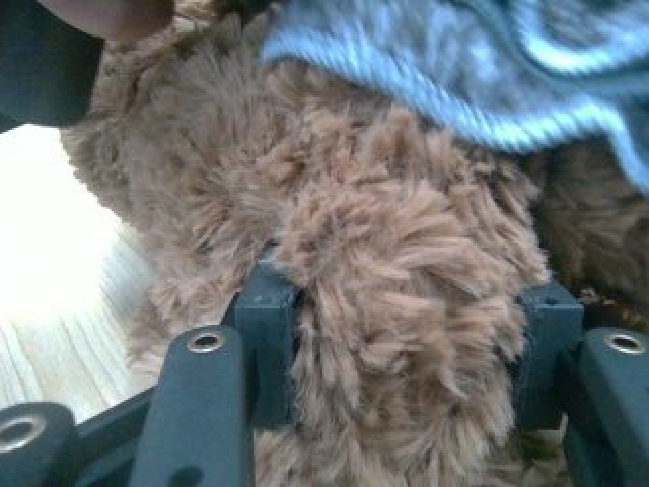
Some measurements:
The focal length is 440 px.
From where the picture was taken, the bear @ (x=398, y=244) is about 7.6 cm away.
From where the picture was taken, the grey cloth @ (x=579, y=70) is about 8.5 cm away.
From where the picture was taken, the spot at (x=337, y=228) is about 7.8 cm away.
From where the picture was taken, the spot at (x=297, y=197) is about 8.5 cm away.
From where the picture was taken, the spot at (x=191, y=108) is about 11.2 cm away.
